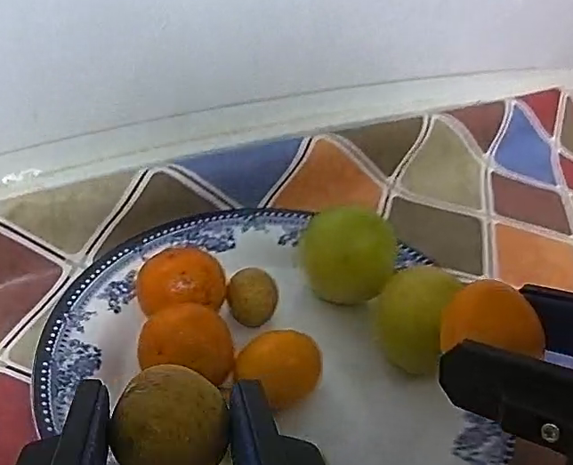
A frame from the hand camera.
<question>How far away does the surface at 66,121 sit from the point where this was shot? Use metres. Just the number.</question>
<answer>0.280</answer>
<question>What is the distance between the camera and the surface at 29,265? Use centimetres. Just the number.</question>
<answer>26.9</answer>
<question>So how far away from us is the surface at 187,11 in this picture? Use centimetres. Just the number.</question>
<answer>28.4</answer>
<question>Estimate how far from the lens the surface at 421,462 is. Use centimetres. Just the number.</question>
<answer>20.7</answer>
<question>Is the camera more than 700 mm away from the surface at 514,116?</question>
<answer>no</answer>
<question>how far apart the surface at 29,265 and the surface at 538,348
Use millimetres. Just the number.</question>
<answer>245</answer>
